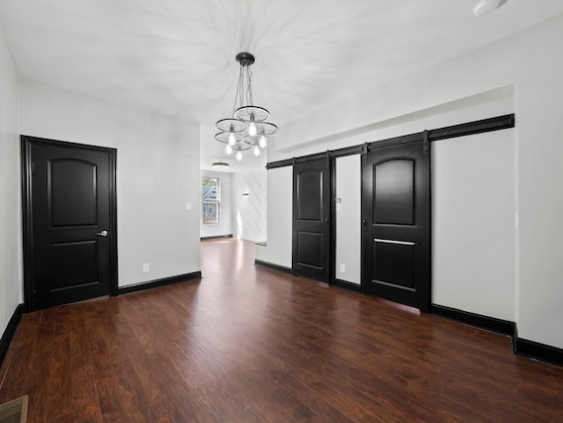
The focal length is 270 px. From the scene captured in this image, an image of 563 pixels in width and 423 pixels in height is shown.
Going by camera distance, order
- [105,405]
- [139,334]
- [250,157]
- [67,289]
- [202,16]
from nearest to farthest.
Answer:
1. [105,405]
2. [202,16]
3. [139,334]
4. [67,289]
5. [250,157]

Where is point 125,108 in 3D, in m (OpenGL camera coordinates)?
(-2.37, 1.56, -4.03)

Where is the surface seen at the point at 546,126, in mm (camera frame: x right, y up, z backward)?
(2286, 735, -2374)

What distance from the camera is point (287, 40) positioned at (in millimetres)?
2552

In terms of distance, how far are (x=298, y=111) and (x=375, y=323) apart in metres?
3.35

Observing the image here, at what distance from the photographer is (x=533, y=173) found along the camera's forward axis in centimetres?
244

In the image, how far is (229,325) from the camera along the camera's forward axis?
2.95 m

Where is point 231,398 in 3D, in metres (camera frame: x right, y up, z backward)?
(-0.34, -1.26, -1.81)

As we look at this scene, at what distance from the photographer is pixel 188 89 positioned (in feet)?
11.6

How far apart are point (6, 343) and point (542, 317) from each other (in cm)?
473

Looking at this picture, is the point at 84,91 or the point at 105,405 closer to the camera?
the point at 105,405

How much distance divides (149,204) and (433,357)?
4156 mm

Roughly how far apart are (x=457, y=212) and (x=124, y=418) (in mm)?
3546

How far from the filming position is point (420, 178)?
11.2 ft

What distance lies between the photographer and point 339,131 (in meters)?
4.13

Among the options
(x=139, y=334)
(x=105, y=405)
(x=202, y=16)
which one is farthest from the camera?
(x=139, y=334)

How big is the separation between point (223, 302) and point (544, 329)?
332 cm

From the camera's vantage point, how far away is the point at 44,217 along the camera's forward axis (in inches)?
131

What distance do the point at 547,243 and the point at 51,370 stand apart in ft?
13.9

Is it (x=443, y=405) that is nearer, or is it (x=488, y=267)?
(x=443, y=405)

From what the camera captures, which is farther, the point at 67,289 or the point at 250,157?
the point at 250,157

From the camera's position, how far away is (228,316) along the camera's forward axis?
10.5 feet

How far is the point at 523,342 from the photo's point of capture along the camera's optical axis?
2.42 m
